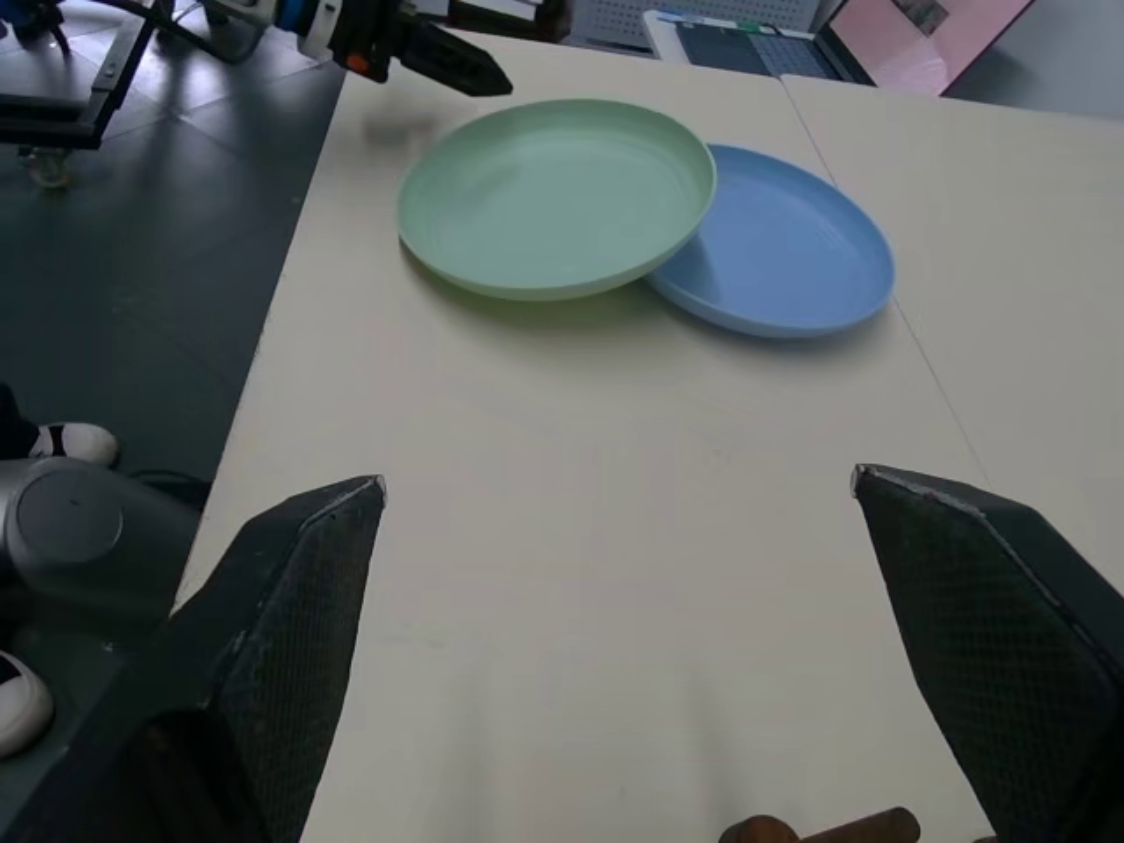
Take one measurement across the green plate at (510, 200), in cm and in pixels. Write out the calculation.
Real span ≈ 18.7 cm
Edges: (399, 200), (710, 200)
Span in the image = 710 - 399 = 311 px
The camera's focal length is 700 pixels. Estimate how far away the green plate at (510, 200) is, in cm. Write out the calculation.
Depth = focal length × real span / span in the image = 700 × 18.7 / 311 = 42.1 cm
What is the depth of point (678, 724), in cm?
27.0
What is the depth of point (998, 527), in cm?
7.3
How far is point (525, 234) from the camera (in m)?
0.444
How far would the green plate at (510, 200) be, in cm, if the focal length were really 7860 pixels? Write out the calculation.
Depth = focal length × real span / span in the image = 7860 × 18.7 / 311 = 472.6 cm
